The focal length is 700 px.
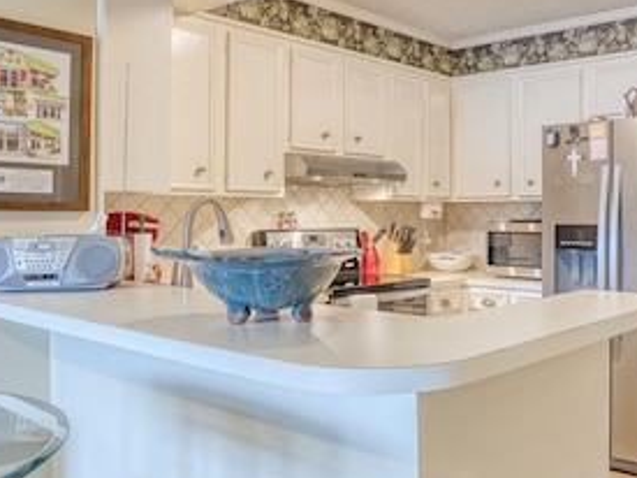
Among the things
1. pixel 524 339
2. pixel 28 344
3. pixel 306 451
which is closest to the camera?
pixel 524 339

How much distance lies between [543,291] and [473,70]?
1.83 meters

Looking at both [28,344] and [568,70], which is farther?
[568,70]

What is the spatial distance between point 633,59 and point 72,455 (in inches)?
135

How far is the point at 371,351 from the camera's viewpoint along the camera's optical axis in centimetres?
124

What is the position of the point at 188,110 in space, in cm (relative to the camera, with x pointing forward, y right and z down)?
(341, -58, -60)

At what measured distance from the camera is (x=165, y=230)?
3.67 m

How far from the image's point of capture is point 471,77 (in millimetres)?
4695

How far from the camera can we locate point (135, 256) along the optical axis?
2708 mm

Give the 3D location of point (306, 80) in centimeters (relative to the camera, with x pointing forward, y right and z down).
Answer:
(388, -4, -87)

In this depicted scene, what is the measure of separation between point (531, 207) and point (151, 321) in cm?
349

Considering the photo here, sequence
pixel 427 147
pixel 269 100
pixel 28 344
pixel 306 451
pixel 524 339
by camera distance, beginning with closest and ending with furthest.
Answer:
pixel 524 339
pixel 306 451
pixel 28 344
pixel 269 100
pixel 427 147

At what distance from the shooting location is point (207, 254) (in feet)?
5.14

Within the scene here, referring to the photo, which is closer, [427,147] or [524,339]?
[524,339]

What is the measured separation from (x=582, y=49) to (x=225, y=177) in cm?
235

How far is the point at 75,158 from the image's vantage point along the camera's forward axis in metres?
2.58

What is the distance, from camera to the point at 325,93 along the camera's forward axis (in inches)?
156

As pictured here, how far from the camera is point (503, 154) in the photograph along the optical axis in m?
4.50

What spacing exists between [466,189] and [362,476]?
3.49m

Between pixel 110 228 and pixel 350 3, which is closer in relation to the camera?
pixel 110 228

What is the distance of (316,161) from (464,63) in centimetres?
166

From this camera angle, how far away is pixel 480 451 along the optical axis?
1457mm

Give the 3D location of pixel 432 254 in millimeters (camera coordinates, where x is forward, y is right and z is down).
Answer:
(4859, 816, 105)
